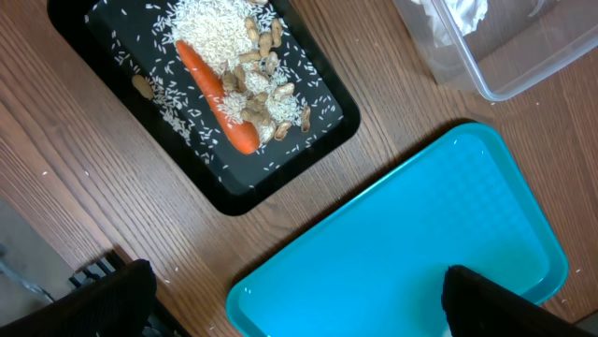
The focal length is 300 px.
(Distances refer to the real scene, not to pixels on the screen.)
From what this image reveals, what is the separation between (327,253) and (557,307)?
0.378m

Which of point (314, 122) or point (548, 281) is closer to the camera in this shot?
point (314, 122)

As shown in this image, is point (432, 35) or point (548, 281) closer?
point (432, 35)

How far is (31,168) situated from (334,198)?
1.156 feet

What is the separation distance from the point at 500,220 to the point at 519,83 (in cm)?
22.3

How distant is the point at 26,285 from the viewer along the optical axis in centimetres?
127.0

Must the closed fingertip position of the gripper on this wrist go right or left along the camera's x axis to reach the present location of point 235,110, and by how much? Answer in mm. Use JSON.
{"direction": "left", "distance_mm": 65}

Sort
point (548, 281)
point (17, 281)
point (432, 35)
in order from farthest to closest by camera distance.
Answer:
1. point (17, 281)
2. point (548, 281)
3. point (432, 35)

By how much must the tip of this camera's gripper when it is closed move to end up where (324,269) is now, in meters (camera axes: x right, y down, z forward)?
(0.034, 0.100, 0.311)

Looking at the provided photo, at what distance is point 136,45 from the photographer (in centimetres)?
31.4

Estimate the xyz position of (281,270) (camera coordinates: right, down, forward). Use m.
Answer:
(-0.025, 0.133, 0.402)

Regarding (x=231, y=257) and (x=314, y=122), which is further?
(x=231, y=257)

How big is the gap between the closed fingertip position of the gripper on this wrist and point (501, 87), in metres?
0.268

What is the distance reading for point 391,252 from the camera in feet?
1.338

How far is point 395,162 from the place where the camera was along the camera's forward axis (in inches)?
14.83

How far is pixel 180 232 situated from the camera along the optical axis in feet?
1.240

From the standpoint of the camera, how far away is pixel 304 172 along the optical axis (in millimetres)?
371

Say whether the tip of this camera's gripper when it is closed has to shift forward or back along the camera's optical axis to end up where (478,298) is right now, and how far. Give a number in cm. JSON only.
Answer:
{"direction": "back", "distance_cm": 1.8}

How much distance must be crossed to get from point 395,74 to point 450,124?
94mm

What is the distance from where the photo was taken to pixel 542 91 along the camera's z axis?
1.204 ft

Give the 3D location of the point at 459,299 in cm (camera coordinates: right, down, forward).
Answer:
(4.6, 3.7, 8.6)

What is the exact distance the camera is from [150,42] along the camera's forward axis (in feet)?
1.031

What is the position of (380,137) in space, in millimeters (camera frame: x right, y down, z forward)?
(97, -39, 366)

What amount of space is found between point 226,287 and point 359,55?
33.6 centimetres

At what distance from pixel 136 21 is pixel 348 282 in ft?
1.313

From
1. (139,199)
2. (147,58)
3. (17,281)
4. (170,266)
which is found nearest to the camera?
(147,58)

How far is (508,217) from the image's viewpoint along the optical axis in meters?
0.407
